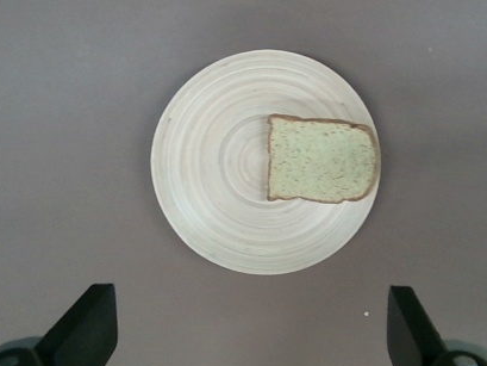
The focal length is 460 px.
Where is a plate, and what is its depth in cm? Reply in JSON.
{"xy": [210, 160], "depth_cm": 63.2}
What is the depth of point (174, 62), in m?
0.63
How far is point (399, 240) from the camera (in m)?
0.67
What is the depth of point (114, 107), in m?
0.63
